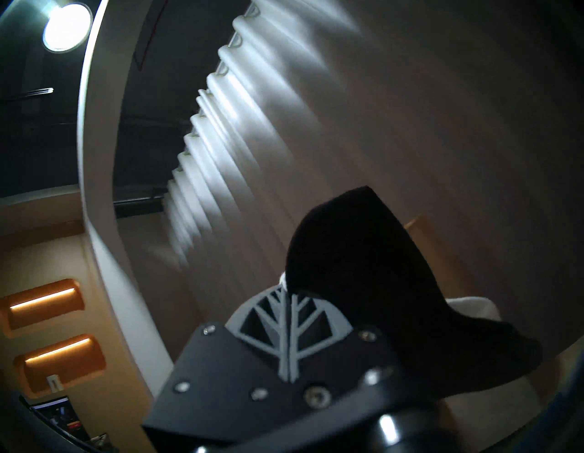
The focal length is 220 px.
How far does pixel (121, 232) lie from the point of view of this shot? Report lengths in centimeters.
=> ~238.5 cm
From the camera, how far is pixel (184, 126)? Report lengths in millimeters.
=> ~3374 mm
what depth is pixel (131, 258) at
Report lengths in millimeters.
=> ~2298 mm
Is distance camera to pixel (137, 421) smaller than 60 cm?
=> no
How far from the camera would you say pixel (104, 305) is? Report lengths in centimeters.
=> ~176.6 cm
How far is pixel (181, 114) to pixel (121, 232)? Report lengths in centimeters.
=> ~202.4 cm
